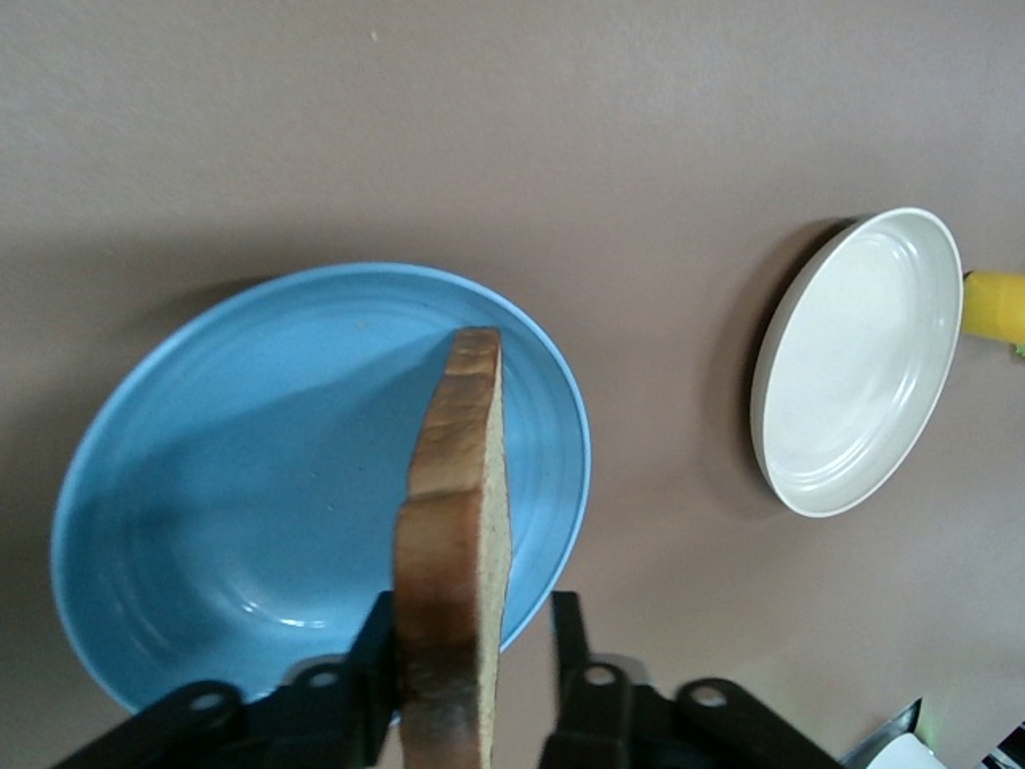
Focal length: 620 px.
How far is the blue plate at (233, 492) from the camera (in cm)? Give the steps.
Actual span ≈ 19.5 cm
Edge pixels: (55, 532), (585, 421)
Apparent span = √((585 - 55)² + (532 - 421)²) = 541 px
Distance = focal length × actual span / apparent span = 620 × 19.5 / 541 = 22.3 cm
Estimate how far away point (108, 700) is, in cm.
22.9
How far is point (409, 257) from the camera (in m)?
0.238
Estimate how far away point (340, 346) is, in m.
0.229
